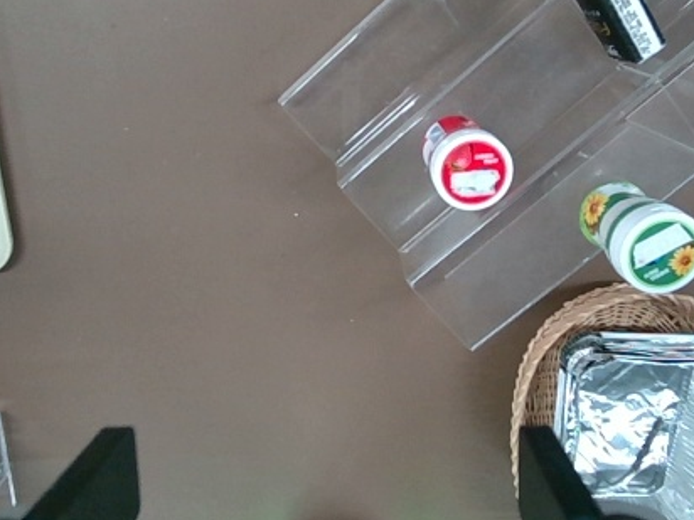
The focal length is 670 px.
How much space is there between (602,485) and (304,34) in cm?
54.2

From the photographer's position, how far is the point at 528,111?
57.9cm

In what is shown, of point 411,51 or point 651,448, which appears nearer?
point 411,51

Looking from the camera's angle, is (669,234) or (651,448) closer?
(669,234)

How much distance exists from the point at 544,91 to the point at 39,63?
43.4 cm

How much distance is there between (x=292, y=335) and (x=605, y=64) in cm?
38.3

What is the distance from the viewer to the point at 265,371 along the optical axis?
67.7 cm

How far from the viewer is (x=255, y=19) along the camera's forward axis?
1.801 ft

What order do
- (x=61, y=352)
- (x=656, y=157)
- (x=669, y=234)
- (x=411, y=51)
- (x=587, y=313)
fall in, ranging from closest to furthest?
(x=669, y=234)
(x=656, y=157)
(x=411, y=51)
(x=587, y=313)
(x=61, y=352)

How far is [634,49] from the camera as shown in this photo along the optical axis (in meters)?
0.430

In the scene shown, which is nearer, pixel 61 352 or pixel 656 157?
pixel 656 157

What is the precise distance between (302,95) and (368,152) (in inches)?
2.98

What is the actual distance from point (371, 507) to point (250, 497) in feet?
0.421

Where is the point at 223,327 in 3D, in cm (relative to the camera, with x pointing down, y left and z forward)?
(6.5, 11.9, 66.0)

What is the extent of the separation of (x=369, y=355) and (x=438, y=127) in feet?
0.980

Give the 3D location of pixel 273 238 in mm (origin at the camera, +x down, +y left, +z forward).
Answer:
(-21, 68, 624)

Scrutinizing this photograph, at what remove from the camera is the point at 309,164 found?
59.8 cm

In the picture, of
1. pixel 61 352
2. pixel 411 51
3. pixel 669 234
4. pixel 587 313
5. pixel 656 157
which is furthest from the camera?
pixel 61 352

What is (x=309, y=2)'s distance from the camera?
0.543 m

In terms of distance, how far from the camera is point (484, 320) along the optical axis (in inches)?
21.85

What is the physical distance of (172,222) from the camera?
61.8cm

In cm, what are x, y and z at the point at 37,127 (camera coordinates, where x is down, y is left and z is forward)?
(-11.6, 26.8, 58.6)

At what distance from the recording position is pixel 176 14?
0.548m
